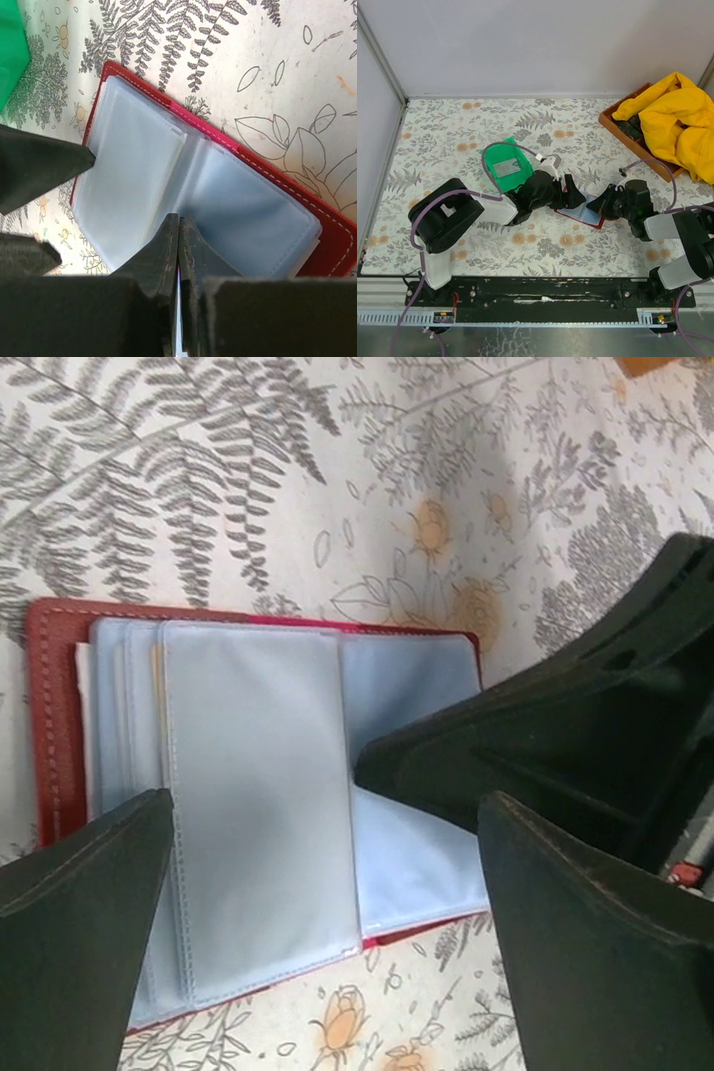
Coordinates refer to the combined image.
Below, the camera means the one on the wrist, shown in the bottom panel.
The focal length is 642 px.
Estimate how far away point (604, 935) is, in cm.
8.1
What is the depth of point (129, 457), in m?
0.16
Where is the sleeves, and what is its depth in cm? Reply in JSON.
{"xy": [252, 789], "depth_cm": 17.1}
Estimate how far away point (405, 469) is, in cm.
22.9
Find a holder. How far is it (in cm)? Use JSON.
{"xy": [51, 715], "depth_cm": 14.7}
